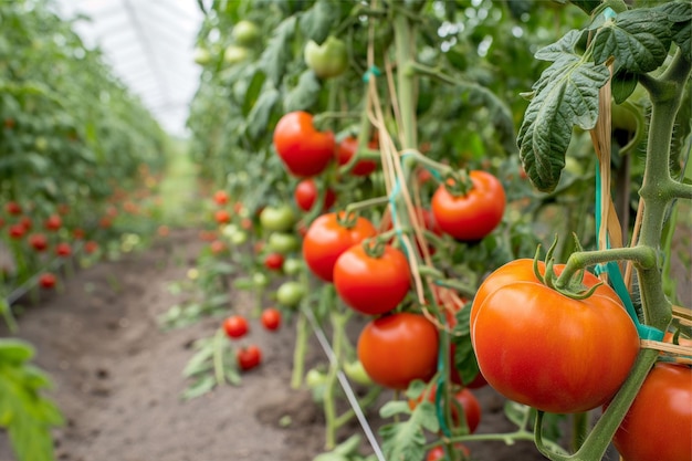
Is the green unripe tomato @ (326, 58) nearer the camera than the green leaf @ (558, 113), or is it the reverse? The green leaf
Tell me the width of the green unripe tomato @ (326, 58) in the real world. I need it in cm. Roughly 4.3 centimetres
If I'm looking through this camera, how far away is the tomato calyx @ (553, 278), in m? Roughly 0.449 metres
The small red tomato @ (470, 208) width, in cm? Roughly 6.2 centimetres
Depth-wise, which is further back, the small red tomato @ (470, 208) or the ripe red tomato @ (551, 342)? The small red tomato
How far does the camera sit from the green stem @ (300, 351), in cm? Roughly 133.6 centimetres
